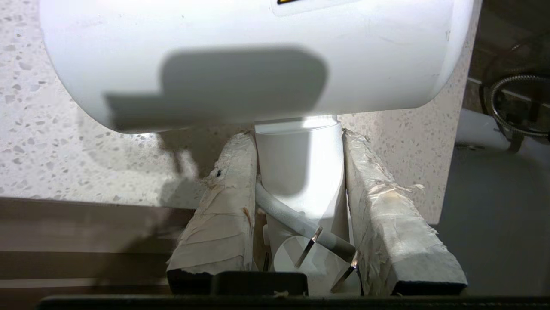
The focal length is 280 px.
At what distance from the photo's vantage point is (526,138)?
0.492 meters
